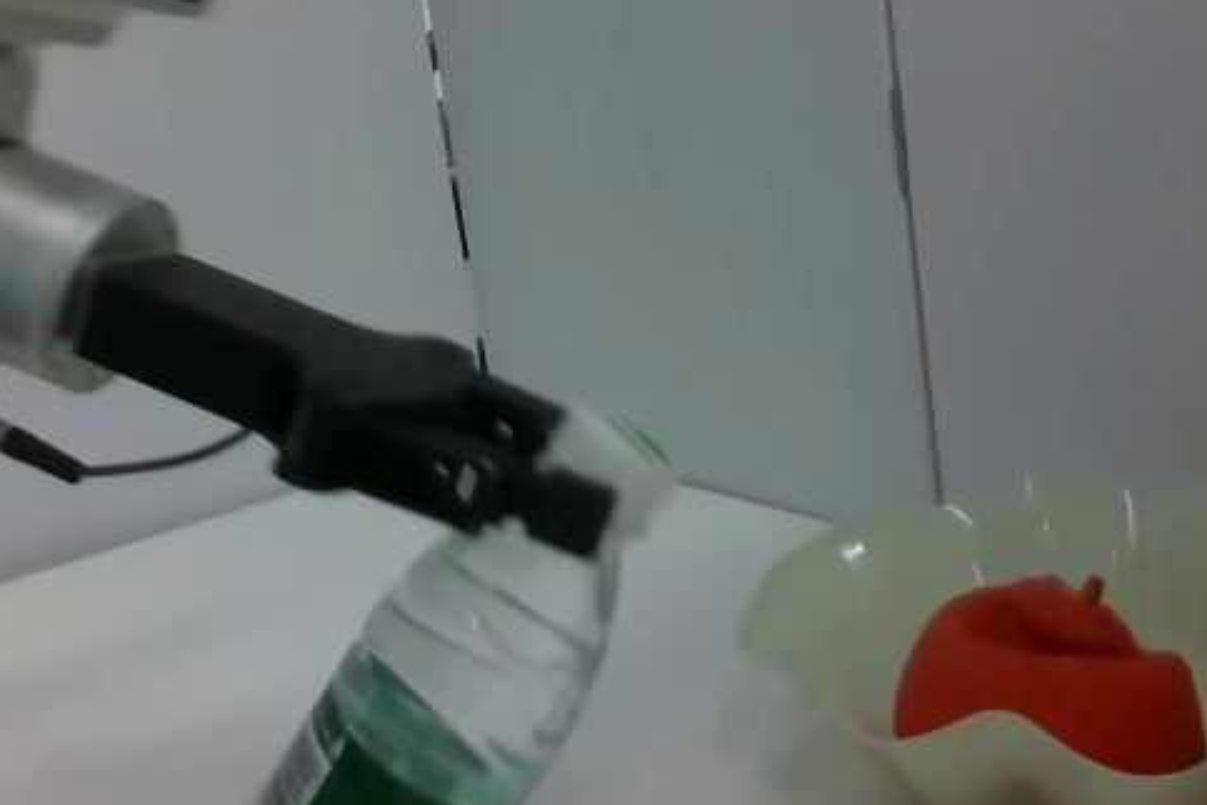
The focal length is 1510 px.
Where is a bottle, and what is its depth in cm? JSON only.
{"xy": [448, 708], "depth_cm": 37.0}
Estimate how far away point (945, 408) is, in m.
0.665
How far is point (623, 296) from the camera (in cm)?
84.8
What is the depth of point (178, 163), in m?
0.883
